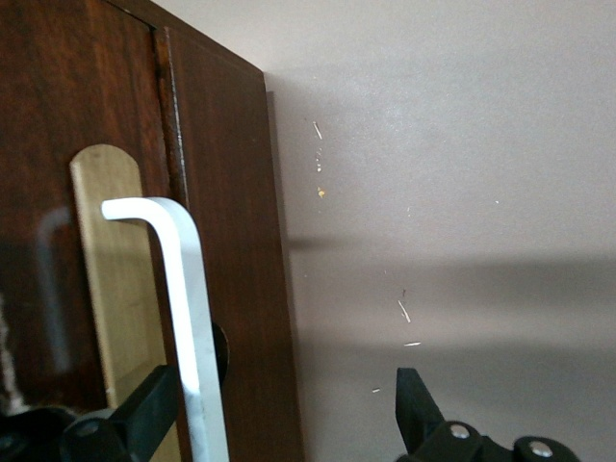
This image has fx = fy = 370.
(1) Range to the spot at pixel x=34, y=66, in cm? Return JSON.
Solution: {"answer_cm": 11.5}
(2) I want to know how far the spot at pixel x=248, y=80 is from the camera. In cm, please. Return JSON.
Solution: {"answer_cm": 24.4}
(3) In this picture, how far from the camera is the spot at pixel x=483, y=28, in cm? Return JSON.
Solution: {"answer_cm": 22.3}
(4) In this picture, how far from the camera is the spot at pixel x=356, y=193, in cm? Return JSON.
Solution: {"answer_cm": 26.2}
(5) depth of the spot at pixel x=215, y=381
In cm, please. Return JSON.
Solution: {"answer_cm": 13.8}
(6) Would you say the spot at pixel x=64, y=404 sits under 6cm away from the camera? Return JSON.
Solution: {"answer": false}
